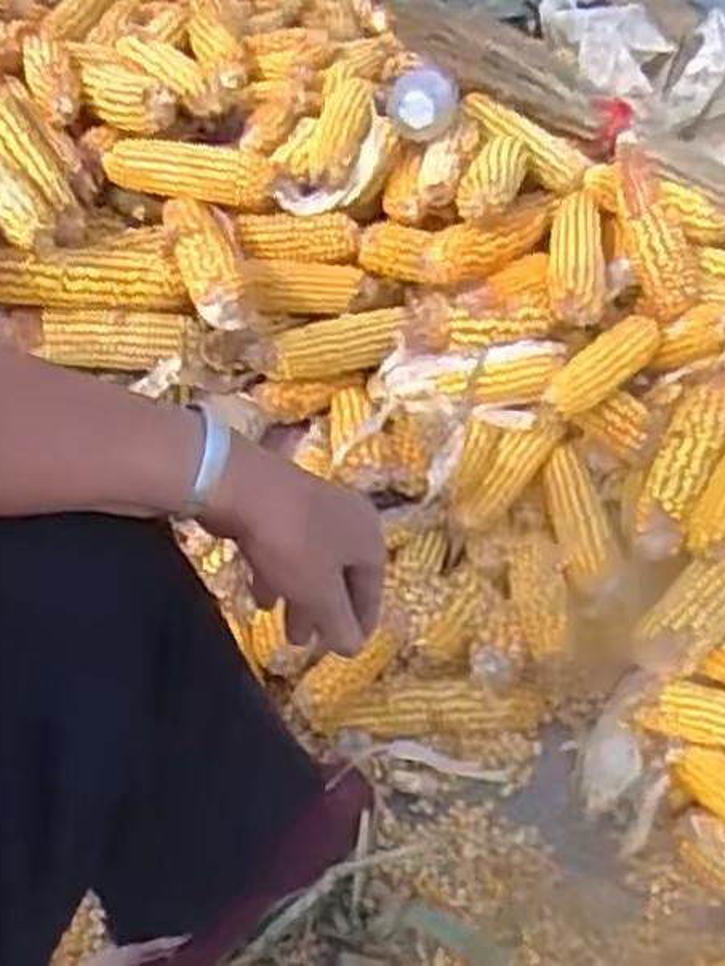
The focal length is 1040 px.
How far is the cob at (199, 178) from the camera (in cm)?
93.4
